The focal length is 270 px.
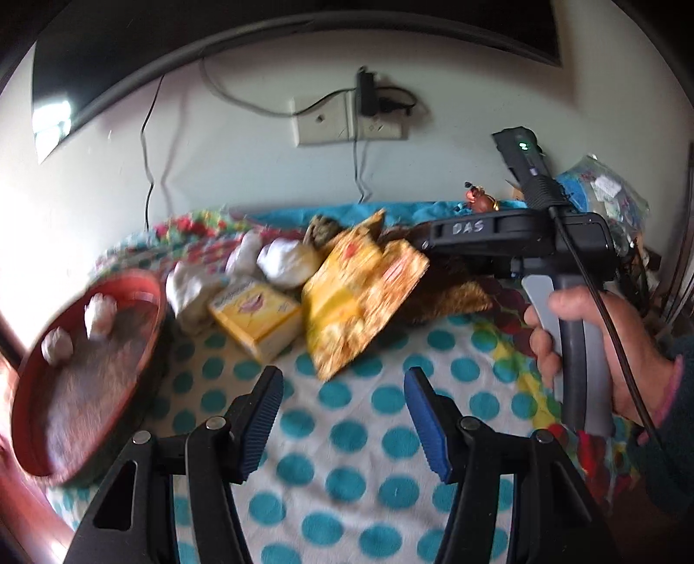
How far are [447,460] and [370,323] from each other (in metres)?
0.121

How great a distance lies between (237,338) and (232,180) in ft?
1.044

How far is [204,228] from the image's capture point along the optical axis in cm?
39.5

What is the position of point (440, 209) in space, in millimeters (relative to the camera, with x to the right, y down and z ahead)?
(155, -143, 385)

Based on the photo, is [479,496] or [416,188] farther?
[416,188]

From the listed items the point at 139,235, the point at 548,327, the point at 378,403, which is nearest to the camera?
the point at 548,327

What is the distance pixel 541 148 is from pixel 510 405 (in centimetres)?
49.1

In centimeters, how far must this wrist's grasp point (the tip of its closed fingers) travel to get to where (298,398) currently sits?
7.7

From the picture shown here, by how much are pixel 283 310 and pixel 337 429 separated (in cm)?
10.4

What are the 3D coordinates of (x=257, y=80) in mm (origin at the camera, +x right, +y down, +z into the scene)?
(-129, -331, 287)

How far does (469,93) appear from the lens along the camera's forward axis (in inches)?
11.76

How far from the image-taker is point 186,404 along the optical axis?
0.184 m

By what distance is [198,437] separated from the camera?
63 millimetres

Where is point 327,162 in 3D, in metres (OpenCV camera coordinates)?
(-0.025, -0.221, 0.389)

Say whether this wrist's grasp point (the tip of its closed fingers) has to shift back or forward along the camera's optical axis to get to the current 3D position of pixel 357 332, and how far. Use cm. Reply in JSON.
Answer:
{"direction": "forward", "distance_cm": 5.4}

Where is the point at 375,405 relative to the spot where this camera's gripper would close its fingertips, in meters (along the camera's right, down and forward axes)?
(0.024, 0.041, 0.049)

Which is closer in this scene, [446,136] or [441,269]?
[441,269]

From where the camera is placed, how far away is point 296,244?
0.241 metres

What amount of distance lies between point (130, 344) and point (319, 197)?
0.363 m

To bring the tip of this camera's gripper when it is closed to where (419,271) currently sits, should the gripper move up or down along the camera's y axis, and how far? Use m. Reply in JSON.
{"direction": "up", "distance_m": 0.052}

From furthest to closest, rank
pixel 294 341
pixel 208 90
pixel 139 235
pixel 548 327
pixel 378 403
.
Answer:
pixel 139 235 > pixel 208 90 > pixel 294 341 > pixel 378 403 > pixel 548 327

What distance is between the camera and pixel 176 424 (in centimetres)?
16.8

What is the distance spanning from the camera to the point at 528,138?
11.0 centimetres

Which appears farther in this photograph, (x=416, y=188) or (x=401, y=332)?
(x=416, y=188)

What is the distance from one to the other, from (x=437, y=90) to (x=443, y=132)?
7.6 cm

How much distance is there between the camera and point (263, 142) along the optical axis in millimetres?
359

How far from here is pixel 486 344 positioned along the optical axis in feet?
0.672
